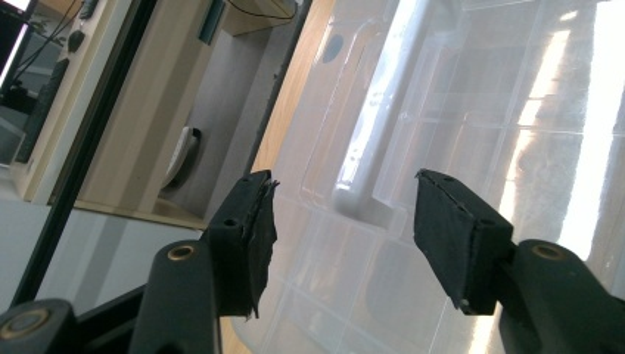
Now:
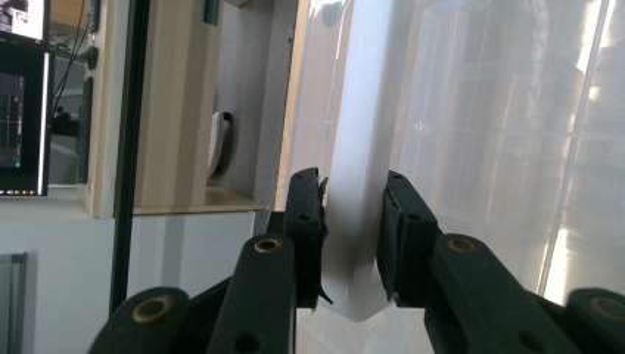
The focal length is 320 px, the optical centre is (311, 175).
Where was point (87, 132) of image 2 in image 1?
[45, 111]
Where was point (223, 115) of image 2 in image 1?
[192, 131]
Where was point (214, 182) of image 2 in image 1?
[166, 195]
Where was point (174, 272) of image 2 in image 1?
[99, 278]
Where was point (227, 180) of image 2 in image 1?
[180, 196]
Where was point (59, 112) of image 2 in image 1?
[16, 86]
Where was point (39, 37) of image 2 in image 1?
[22, 8]
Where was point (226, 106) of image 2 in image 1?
[197, 123]
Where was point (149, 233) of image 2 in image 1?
[83, 229]
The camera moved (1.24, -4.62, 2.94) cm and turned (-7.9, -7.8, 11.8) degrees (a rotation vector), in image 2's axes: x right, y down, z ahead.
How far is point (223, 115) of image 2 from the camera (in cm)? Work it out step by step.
Same point in image 1: (192, 131)
Lens distortion: small
With the camera's turn undone = (192, 131) rotated by (7.9, 7.8, -11.8) degrees = (226, 109)
Shift in y = 109 - 115 = -6 px, too small to triangulate
Estimated depth ~ 186.0 cm
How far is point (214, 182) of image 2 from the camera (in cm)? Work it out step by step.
Same point in image 1: (166, 195)
Lens distortion: small
With the camera's turn undone = (166, 195) rotated by (7.9, 7.8, -11.8) degrees = (218, 175)
Shift in y = 175 - 182 = -7 px, too small to triangulate
Estimated depth ~ 200.3 cm
